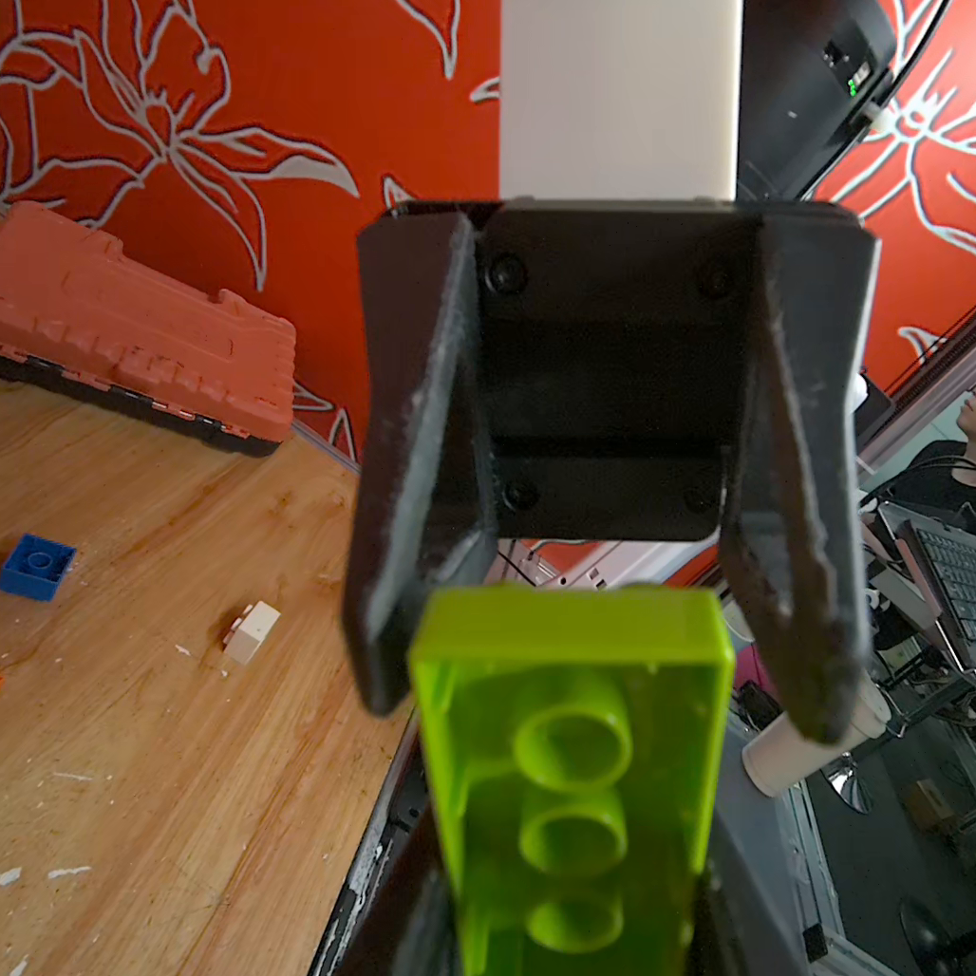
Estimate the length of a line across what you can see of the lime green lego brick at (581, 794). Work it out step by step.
True size ~ 3.1 cm
Edge pixels: (432, 791), (713, 797)
Apparent size = sqrt((713 - 432)**2 + (797 - 791)**2) = 281 px
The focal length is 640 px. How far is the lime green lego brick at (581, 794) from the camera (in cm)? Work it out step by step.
Depth = focal length * true size / apparent size = 640 * 3.1 / 281 = 7.1 cm
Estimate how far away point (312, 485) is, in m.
0.695
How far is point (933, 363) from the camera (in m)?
0.721
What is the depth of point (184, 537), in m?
0.548
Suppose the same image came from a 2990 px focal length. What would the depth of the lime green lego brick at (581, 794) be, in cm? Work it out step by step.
Depth = focal length * true size / apparent size = 2990 * 3.1 / 281 = 33.0 cm
